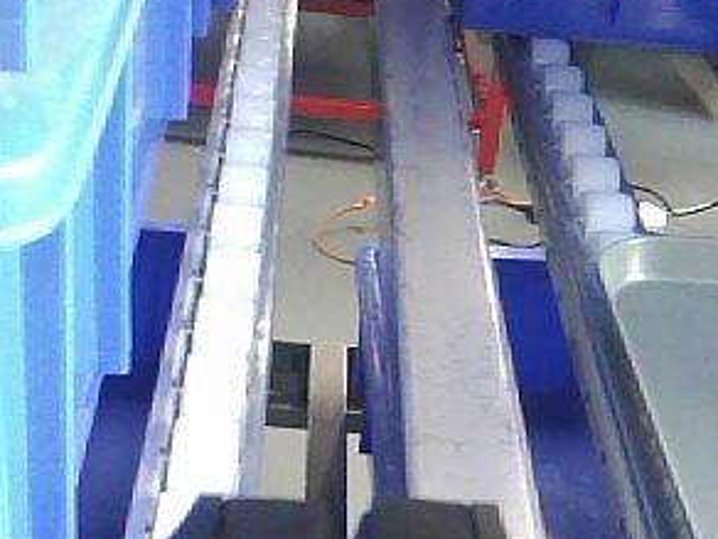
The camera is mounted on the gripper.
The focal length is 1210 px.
[INFO] point (559,185) depth estimate: 57 cm.
[INFO] estimated depth of point (399,99): 62 cm.
[INFO] point (13,57) camera distance: 22 cm.
[INFO] lens-to-point (495,303) distance: 47 cm.
[INFO] farther target (point (303,518), point (8,180)): Point (8,180).
